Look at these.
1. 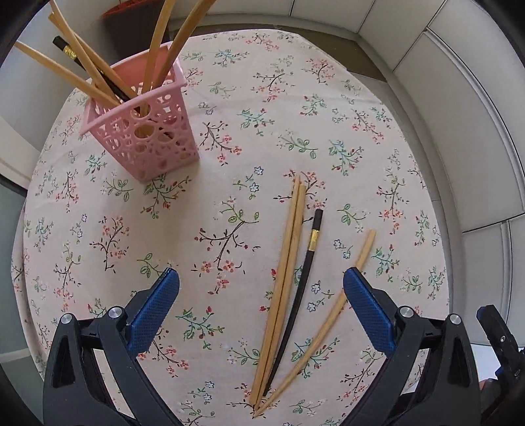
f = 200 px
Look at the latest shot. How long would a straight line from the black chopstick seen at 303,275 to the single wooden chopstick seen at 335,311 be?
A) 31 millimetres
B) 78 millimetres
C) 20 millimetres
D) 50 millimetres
D

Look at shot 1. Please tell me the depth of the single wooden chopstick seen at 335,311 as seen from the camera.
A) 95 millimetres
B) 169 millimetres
B

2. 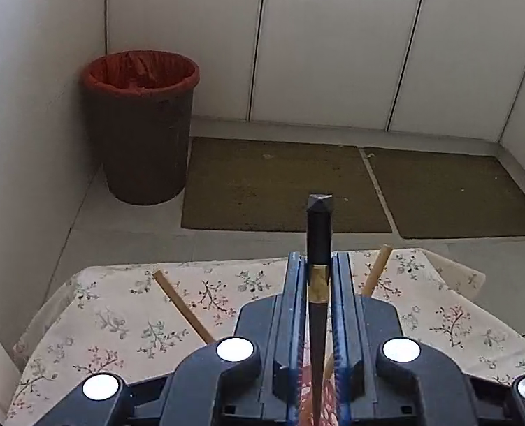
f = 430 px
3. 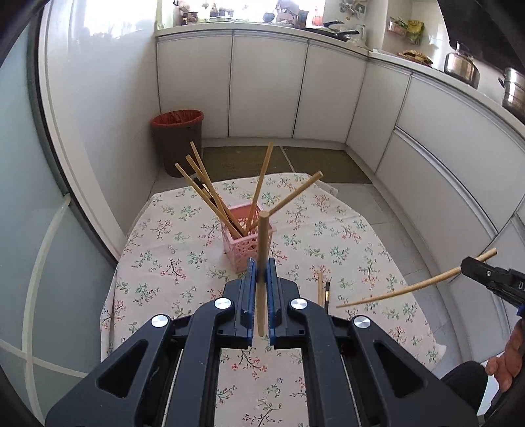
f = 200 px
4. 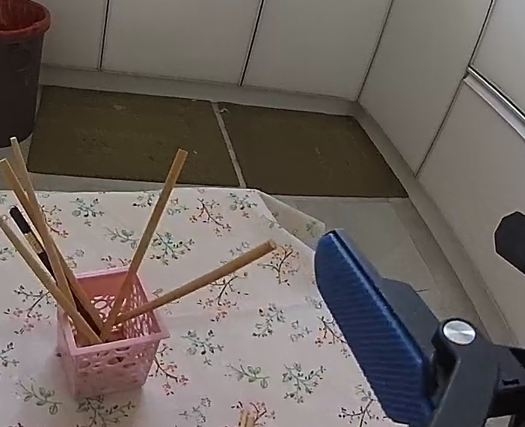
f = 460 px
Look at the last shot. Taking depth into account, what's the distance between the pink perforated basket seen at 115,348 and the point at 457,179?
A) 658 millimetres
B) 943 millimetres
B

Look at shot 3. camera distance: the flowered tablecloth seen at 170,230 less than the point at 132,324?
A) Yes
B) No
B

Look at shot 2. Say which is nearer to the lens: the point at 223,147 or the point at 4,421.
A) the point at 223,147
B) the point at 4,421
B

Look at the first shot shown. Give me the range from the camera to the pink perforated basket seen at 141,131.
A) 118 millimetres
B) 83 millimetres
A

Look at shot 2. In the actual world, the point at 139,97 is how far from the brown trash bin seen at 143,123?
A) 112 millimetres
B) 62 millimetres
B

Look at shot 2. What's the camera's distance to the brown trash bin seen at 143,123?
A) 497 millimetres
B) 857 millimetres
B

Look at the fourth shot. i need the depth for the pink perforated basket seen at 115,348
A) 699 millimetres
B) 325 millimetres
B

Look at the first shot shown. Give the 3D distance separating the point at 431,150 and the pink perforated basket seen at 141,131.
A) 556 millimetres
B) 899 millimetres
B

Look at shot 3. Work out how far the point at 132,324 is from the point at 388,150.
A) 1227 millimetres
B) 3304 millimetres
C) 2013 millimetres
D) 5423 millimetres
A

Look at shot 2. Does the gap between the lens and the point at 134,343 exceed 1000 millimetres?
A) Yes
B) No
B

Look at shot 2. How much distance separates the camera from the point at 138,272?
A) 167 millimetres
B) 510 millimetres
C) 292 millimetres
B

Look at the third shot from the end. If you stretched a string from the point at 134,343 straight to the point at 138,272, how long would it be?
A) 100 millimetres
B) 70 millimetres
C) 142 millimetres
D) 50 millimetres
A

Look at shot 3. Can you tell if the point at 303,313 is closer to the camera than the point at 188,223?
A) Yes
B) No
A

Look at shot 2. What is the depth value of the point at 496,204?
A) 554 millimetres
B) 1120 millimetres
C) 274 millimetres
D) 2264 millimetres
B

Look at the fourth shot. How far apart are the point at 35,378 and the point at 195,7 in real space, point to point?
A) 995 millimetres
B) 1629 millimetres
A

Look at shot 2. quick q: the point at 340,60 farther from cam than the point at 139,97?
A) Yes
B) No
A

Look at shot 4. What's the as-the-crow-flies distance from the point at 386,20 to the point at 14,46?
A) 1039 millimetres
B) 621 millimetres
A

